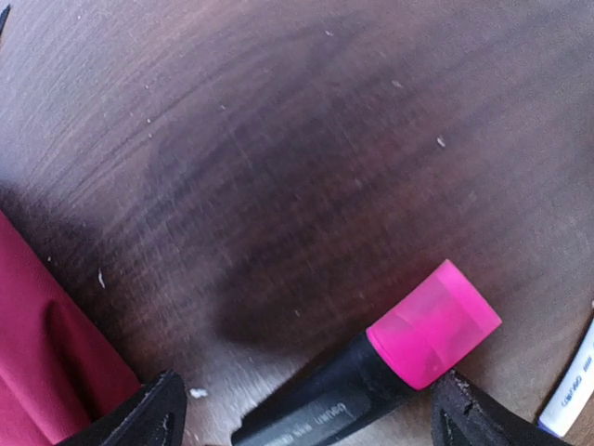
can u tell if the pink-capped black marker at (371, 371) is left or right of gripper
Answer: right
